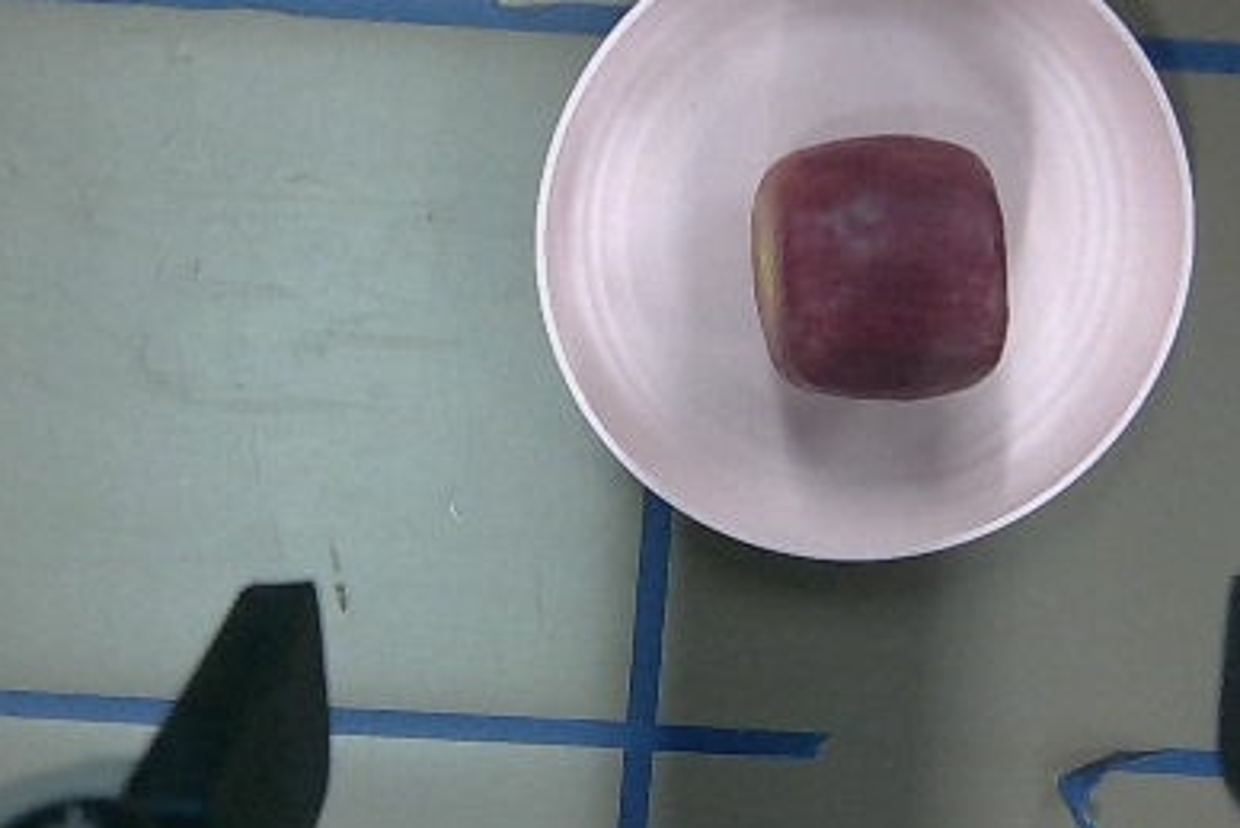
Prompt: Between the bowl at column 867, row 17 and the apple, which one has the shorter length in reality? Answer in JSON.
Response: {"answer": "apple"}

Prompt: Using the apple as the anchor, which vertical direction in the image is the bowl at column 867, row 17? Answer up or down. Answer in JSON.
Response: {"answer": "up"}

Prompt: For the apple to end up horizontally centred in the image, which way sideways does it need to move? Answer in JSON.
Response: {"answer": "left"}

